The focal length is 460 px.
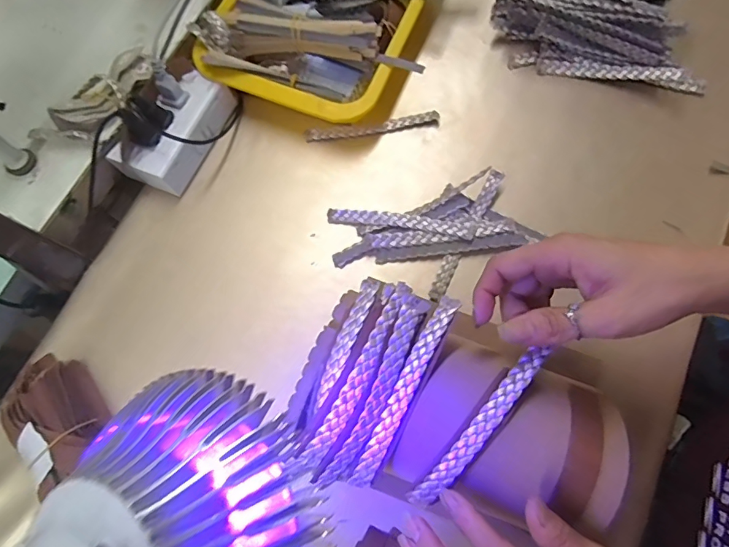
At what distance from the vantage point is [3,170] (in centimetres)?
43.9

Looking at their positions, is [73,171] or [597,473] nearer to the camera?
[597,473]

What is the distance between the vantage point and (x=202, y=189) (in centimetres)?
46.6

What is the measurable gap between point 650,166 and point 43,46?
2.054 feet

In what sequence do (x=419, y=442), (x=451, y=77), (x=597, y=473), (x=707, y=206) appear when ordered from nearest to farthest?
(x=597, y=473)
(x=419, y=442)
(x=707, y=206)
(x=451, y=77)

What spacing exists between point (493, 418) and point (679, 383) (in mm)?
212

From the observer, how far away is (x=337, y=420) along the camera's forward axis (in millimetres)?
276

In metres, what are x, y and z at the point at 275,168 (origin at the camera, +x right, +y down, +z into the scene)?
(-0.089, -0.106, 0.464)

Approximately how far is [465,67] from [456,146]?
3.65 inches

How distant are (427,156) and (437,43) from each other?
139 millimetres

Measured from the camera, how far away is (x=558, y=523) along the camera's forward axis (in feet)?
0.808

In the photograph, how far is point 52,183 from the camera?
439 millimetres

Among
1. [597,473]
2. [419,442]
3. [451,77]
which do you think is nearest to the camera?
[597,473]

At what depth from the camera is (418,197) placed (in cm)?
44.6

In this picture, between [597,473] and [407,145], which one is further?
[407,145]

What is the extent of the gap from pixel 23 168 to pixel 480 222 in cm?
43.5

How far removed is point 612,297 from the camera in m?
0.254

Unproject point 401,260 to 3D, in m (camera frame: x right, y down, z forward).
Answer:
(0.034, -0.012, 0.426)

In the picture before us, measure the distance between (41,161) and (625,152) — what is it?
56.5 centimetres

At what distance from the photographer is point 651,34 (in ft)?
1.448

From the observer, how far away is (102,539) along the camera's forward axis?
0.338 ft

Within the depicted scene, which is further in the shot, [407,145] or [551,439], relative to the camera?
[407,145]

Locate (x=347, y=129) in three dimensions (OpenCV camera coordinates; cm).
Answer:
(-1.8, -14.6, 46.8)
